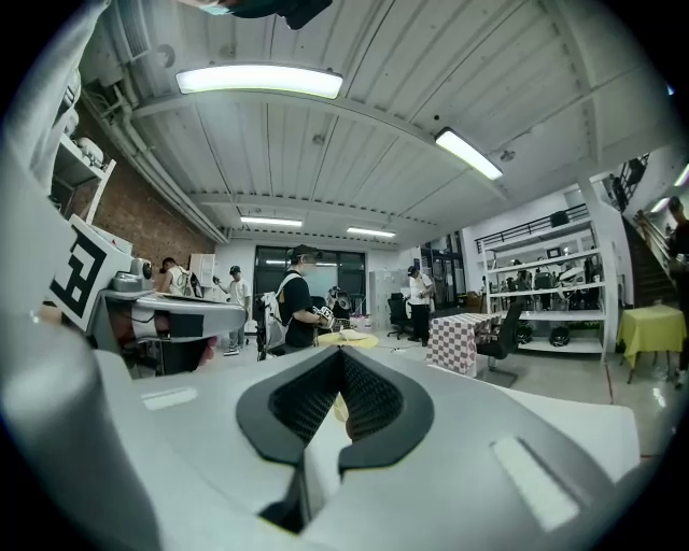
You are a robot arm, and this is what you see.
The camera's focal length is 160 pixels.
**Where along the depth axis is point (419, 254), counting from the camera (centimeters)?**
Its depth is about 580.6 cm.

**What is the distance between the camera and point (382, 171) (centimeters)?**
221.0 cm.

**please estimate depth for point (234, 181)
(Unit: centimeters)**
I'd estimate 224.8 cm.

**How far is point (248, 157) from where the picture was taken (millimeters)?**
I'd say 1813 mm.

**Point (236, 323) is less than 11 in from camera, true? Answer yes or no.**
yes

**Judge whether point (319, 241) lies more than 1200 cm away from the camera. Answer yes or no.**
no

